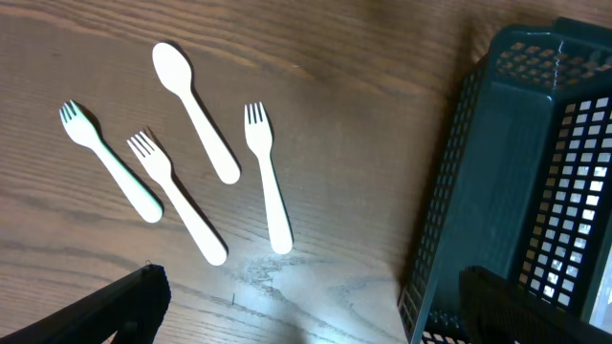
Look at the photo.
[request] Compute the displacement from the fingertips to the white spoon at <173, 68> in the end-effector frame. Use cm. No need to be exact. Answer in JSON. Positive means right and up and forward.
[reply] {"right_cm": -14, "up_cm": 3, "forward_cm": 26}
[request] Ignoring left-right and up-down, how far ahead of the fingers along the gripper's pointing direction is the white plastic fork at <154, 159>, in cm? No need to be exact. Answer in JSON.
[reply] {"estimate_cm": 23}
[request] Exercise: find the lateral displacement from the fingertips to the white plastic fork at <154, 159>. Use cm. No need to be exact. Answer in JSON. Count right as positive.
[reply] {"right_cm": -16}
